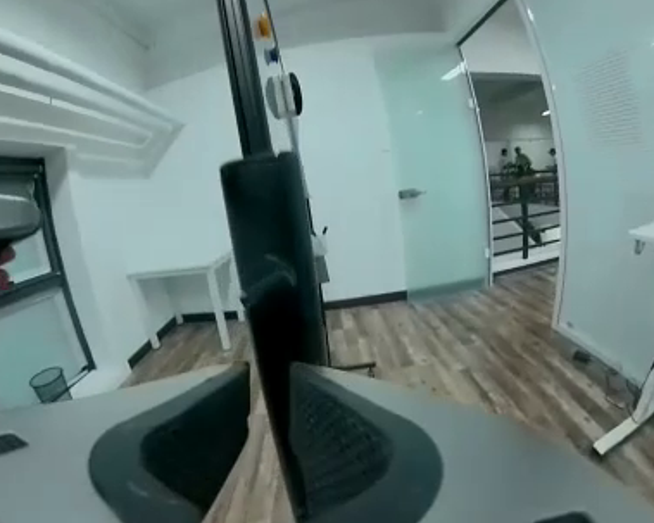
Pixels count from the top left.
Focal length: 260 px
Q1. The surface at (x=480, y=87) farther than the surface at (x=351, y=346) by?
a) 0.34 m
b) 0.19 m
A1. a

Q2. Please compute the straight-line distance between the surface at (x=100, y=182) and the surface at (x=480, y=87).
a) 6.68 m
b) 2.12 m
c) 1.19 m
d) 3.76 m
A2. d

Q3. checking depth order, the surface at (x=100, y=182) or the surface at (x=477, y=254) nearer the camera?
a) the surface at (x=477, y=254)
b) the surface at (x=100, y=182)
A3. b

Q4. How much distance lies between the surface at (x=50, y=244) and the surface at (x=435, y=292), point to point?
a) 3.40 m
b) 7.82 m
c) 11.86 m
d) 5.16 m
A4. a

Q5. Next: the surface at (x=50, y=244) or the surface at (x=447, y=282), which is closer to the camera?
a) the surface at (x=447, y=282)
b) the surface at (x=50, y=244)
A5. b

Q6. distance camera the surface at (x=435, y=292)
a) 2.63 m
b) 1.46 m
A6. a

